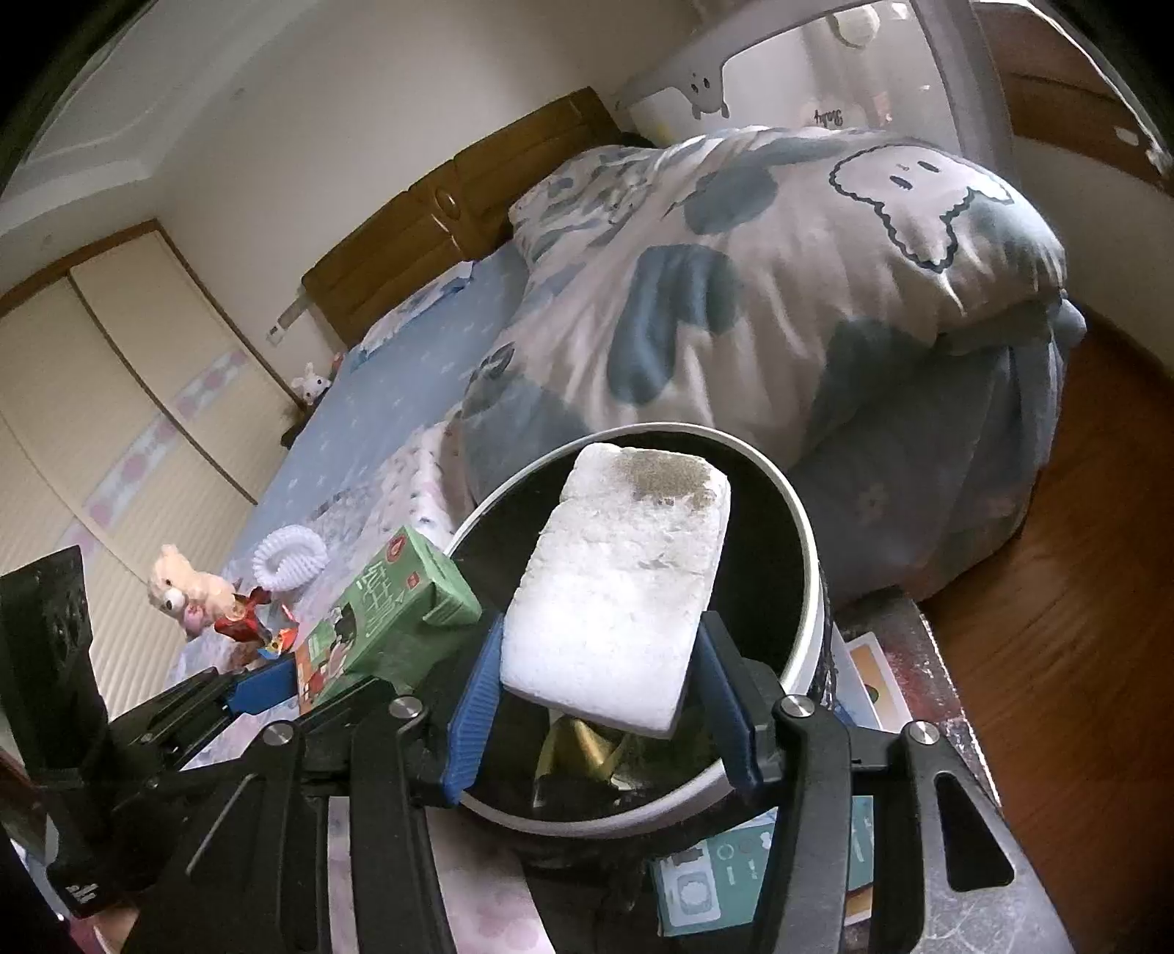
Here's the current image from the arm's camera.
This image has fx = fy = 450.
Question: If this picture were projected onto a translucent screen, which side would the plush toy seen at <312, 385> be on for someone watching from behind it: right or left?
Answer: right

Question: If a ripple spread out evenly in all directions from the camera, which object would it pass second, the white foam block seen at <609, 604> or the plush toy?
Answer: the plush toy

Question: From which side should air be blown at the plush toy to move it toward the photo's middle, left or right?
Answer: left

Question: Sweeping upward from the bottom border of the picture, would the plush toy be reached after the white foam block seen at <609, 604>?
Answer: yes

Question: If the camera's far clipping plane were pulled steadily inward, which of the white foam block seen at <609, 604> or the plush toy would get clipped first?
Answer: the plush toy

